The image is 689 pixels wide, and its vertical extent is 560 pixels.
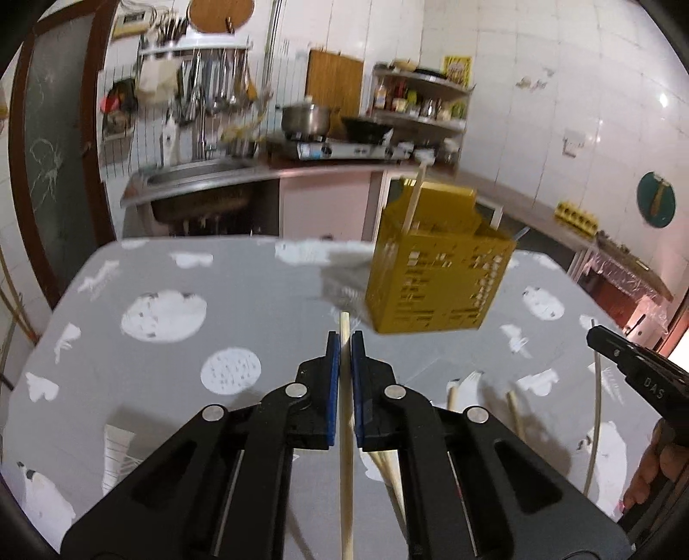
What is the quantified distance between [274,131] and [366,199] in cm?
66.7

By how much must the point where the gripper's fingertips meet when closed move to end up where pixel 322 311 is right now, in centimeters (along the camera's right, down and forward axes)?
(-2.6, 0.9, 18.3)

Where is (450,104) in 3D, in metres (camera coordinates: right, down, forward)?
(0.781, -1.254, 1.565)

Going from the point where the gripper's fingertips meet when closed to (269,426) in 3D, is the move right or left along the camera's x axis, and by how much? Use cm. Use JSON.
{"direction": "left", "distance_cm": 2.0}

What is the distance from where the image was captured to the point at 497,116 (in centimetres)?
138.0

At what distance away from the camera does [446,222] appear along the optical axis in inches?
12.31

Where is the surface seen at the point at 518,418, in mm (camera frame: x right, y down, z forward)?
(179, 147, 200)

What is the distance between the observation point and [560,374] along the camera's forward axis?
247mm

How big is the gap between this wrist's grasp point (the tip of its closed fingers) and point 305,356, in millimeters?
138

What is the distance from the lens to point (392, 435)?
0.211 feet

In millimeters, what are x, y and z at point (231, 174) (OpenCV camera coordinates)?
(-406, -360, 847)

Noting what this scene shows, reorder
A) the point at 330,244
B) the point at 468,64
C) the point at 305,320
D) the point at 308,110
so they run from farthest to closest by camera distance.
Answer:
1. the point at 468,64
2. the point at 308,110
3. the point at 330,244
4. the point at 305,320

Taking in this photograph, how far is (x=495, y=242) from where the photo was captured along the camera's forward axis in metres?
0.252

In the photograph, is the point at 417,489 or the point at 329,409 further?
the point at 329,409

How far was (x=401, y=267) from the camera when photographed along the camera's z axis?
25.2 cm

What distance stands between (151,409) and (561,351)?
50.5 centimetres

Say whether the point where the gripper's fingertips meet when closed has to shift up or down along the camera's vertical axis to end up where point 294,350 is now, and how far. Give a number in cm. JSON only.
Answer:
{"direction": "down", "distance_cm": 4.2}

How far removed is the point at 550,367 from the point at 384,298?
0.821ft

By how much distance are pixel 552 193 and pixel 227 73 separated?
2017mm

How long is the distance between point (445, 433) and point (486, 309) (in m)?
0.286

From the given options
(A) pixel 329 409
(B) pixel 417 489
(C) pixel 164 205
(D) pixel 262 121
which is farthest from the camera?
(D) pixel 262 121

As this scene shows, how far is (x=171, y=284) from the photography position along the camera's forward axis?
12.24 inches

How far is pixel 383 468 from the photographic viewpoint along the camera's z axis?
165mm

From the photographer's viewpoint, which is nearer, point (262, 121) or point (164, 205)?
point (164, 205)

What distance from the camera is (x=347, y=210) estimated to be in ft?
4.366

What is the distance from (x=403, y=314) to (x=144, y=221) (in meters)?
0.925

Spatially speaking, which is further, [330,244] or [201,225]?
[201,225]
